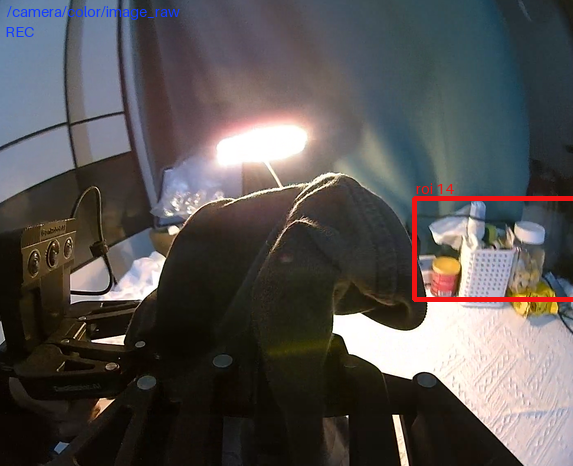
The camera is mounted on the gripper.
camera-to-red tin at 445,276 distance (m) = 0.382
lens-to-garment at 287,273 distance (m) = 0.085
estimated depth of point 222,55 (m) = 0.476
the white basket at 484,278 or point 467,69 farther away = white basket at 484,278
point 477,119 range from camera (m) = 0.275
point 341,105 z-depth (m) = 0.400
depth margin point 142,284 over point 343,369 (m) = 0.428
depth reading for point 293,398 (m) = 0.067
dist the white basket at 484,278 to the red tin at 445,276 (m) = 0.076
